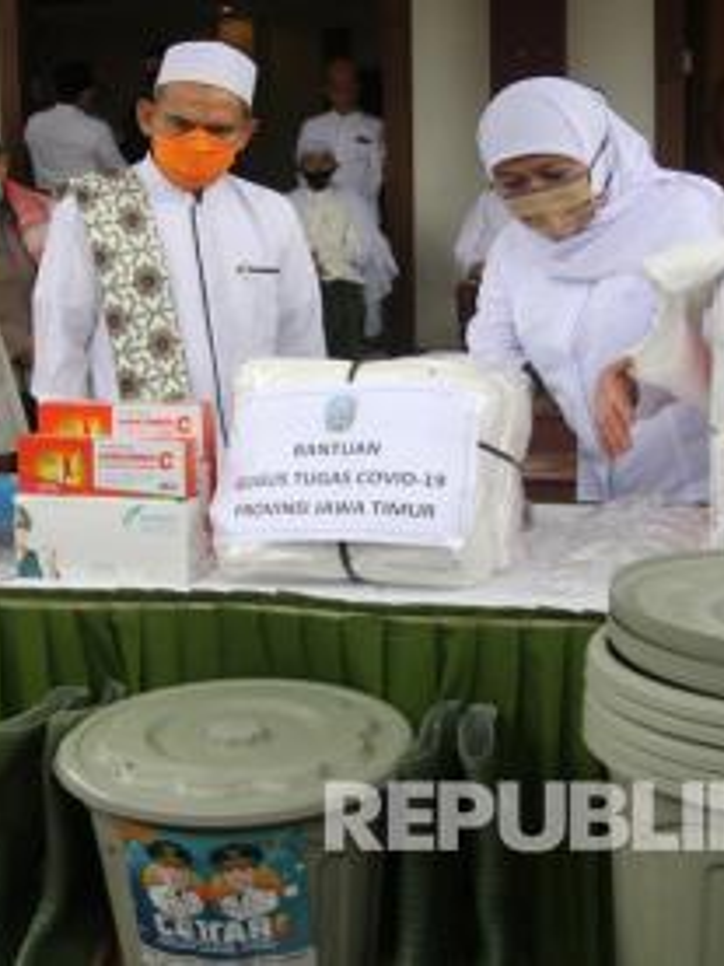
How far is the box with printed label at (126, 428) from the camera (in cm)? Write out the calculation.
Edges: (36, 432), (216, 436)
True span ≈ 24.6 cm
Apparent span = sqrt((216 - 36)^2 + (436 - 432)^2) = 180 px
Focal length ≈ 1570 px
Distance from the camera = focal length * true span / apparent span = 1570 * 24.6 / 180 = 214.6 cm
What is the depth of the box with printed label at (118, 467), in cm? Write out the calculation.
Edges: (17, 463), (197, 468)
True span ≈ 24.6 cm
Apparent span = sqrt((197 - 17)^2 + (468 - 463)^2) = 180 px
Distance from the camera = focal length * true span / apparent span = 1570 * 24.6 / 180 = 214.6 cm
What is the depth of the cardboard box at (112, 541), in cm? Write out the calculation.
Edges: (15, 539), (208, 544)
True span ≈ 26.3 cm
Apparent span = sqrt((208 - 15)^2 + (544 - 539)^2) = 193 px
Distance from the camera = focal length * true span / apparent span = 1570 * 26.3 / 193 = 213.9 cm
